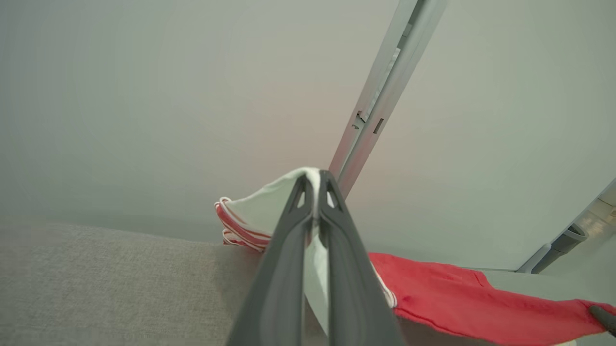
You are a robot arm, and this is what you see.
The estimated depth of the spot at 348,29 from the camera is 40 cm.
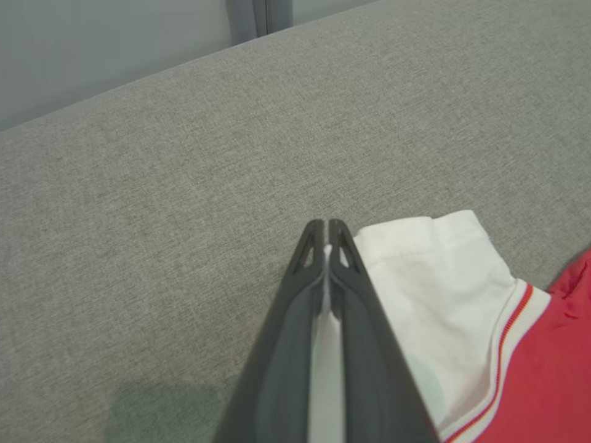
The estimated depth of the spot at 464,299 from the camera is 13 cm.
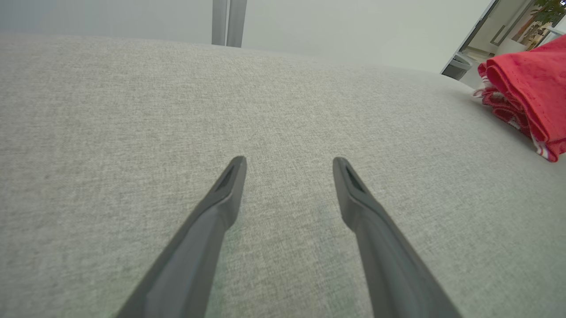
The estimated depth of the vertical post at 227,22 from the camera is 52 cm.
